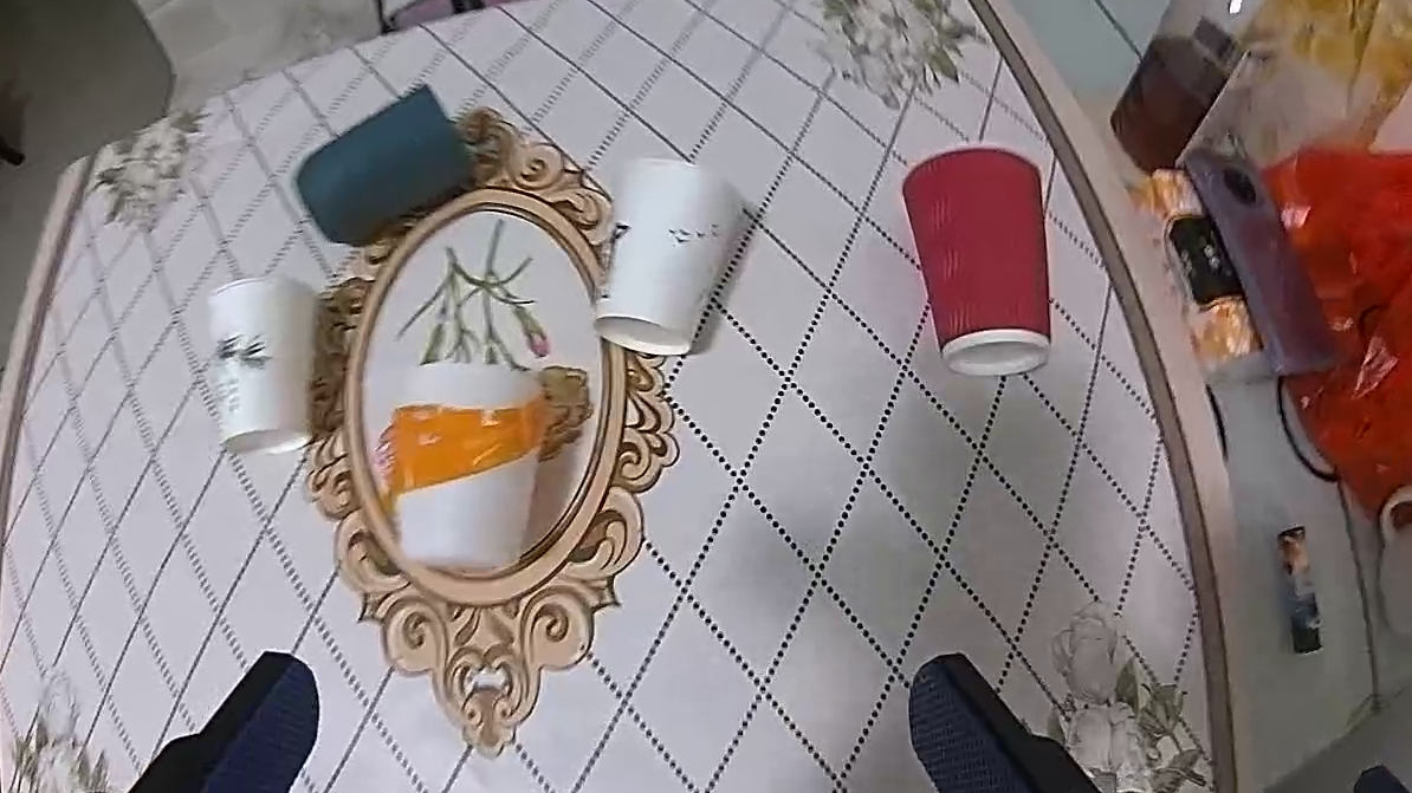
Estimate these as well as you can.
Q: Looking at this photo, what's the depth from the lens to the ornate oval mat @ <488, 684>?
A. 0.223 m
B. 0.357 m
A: B.
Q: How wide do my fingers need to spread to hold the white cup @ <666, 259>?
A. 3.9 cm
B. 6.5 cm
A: B.
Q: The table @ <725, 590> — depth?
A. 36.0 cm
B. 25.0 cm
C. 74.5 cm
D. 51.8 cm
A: A.
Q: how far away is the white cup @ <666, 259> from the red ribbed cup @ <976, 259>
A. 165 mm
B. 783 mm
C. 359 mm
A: A.
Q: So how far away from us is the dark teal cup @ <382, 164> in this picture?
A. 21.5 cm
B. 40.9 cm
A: B.
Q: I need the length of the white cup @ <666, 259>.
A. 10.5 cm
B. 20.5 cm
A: A.
